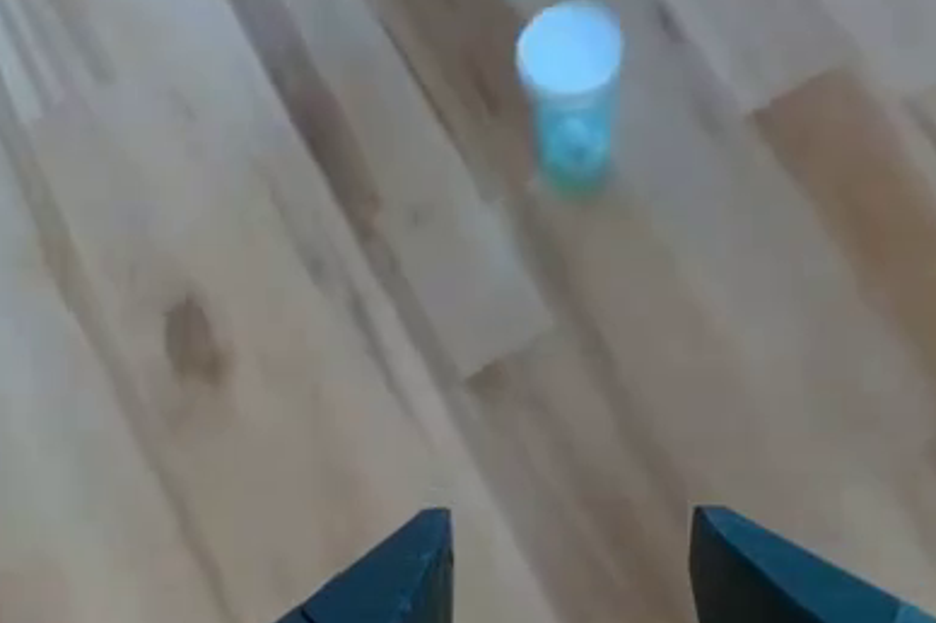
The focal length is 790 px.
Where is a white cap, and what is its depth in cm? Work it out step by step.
Location: (572, 37)
Edge pixels: (517, 49), (621, 49)
Span in the image = 621 - 517 = 104 px
Physical span: about 2.7 cm
Depth = focal length * physical span / span in the image = 790 * 2.7 / 104 = 20.5 cm
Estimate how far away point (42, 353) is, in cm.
26.7
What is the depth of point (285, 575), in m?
0.244
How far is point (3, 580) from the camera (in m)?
0.253
